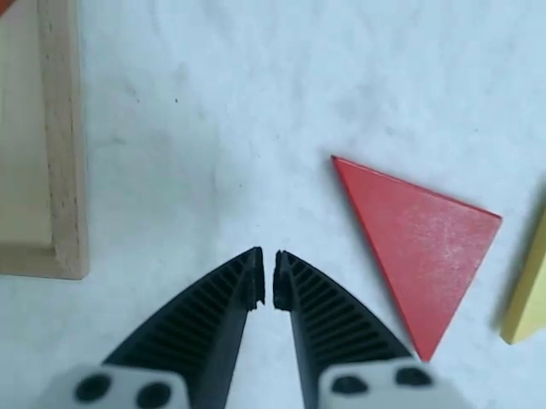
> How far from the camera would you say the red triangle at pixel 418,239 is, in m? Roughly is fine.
0.15 m
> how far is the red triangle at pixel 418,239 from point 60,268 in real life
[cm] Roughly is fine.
14 cm
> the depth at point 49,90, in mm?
135 mm
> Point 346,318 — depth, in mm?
97 mm
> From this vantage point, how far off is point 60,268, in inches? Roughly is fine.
6 in
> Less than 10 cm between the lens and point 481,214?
no
